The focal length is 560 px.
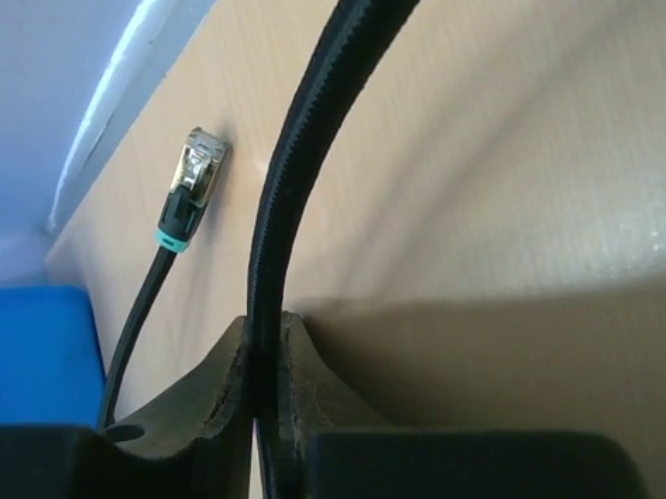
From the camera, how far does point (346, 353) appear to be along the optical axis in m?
0.136

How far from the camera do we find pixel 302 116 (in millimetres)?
76

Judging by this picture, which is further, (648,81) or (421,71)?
(421,71)

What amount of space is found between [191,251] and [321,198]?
0.096m

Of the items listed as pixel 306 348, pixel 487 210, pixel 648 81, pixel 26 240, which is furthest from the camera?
pixel 26 240

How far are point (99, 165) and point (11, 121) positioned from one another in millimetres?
58

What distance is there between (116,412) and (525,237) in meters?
0.358

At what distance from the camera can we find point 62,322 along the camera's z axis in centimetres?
40.4

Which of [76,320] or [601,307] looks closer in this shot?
[601,307]

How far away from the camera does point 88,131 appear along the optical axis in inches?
13.23

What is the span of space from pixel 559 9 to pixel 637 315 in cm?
4.3

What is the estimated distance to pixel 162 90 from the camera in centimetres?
21.2

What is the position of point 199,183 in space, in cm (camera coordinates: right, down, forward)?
(-4.2, -2.1, 17.4)

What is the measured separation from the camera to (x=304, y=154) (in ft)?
0.264

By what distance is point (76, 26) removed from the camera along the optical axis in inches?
8.85

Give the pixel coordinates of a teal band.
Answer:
(171, 241)

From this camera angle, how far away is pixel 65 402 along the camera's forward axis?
0.392 metres

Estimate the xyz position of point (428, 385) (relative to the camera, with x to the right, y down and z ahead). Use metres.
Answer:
(0.019, 0.027, 0.113)
